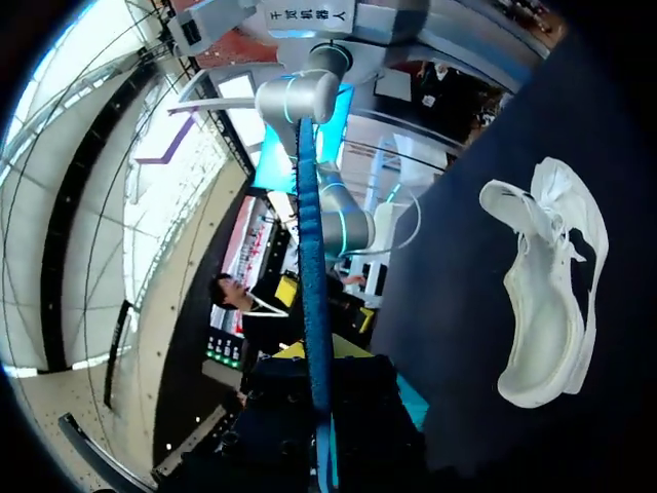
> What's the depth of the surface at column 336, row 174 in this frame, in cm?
about 67 cm
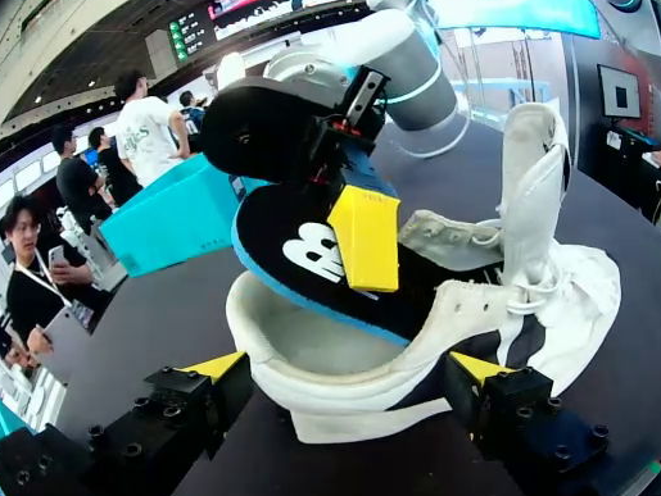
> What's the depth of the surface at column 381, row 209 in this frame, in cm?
about 10 cm
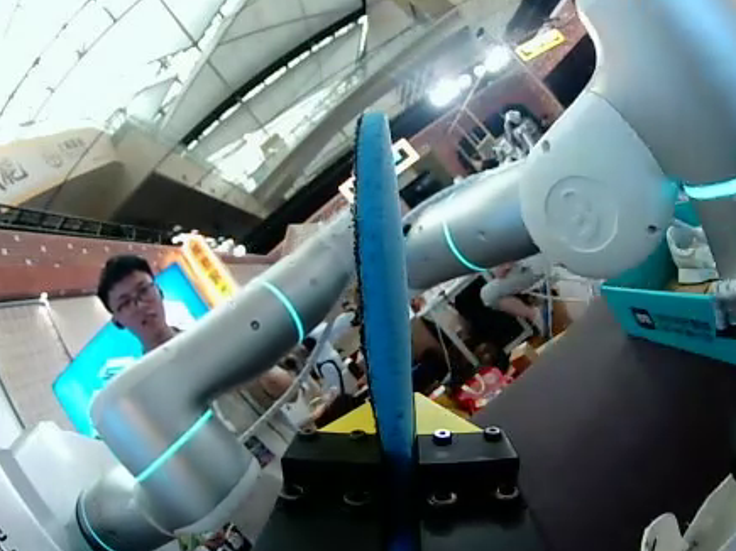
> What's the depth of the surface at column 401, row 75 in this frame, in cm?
about 584 cm
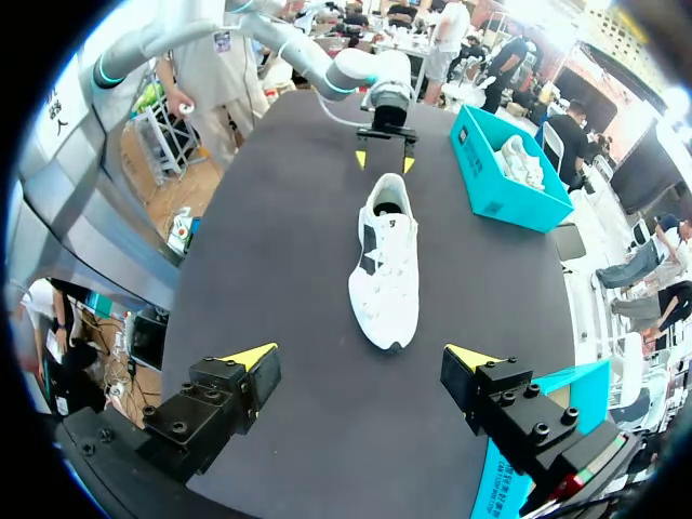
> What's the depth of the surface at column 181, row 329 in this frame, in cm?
about 32 cm
